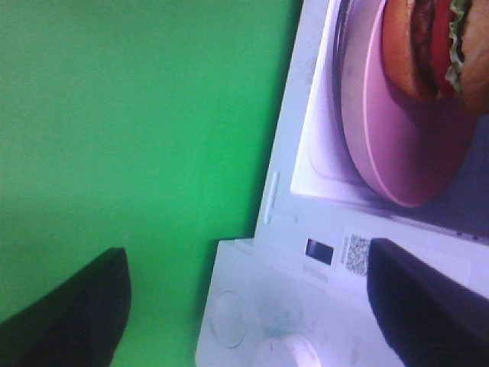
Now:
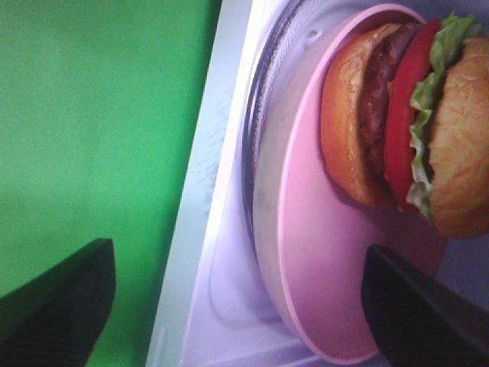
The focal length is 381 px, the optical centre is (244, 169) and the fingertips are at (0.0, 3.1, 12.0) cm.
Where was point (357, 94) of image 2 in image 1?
[412, 9]
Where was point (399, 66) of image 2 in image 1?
out of view
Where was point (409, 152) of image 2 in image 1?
[449, 41]
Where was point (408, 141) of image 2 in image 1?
[448, 33]
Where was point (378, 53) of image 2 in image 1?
out of view
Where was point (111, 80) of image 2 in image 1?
out of view
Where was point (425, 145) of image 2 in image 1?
[459, 38]
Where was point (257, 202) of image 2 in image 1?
[347, 76]
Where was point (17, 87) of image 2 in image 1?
out of view
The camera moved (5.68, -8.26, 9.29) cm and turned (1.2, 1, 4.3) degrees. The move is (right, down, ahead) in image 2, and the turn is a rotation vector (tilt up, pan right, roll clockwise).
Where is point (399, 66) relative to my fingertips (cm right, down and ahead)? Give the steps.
Same point in image 1: out of view, so can't triangulate
Depth by eye ≈ 17.4 cm
Right of the camera = (x - centre x) × depth / focal length = (399 - 244) × 17.4 / 381 = 7.1 cm
Down from the camera = (y - centre y) × depth / focal length = (66 - 169) × 17.4 / 381 = -4.7 cm
Offset = (right, down, depth) - fingertips = (7.1, -4.7, 17.4) - (0.0, 3.1, 12.0) = (7.1, -7.8, 5.4) cm
Between the fingers? no
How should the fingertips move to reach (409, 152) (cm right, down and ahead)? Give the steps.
Same point in image 1: (449, 41)
Lens distortion: small
With the camera's turn undone = (449, 41) rotated by (-1.2, -1, -4.3) degrees = (429, 36)
Parallax in y = 36 - 152 = -116 px
Pixels from centre = 36 - 169 = -133 px
Depth = (focal length × move down - pixels from centre × move ahead) / parallax = (381 × (-8.26) - (-133) × 9.29) / (-116) = (-3147.06 - (-1235.57)) / (-116) = -1911.49 / (-116) = 16.5 cm
Right of the camera = (x - centre x) × depth / focal length = (409 - 244) × 16.5 / 381 = 7.1 cm
Down from the camera = (y - centre y) × depth / focal length = (152 - 169) × 16.5 / 381 = -0.7 cm
Offset = (right, down, depth) - fingertips = (7.1, -0.7, 16.5) - (0.0, 3.1, 12.0) = (7.1, -3.8, 4.5) cm
Between the fingers? no
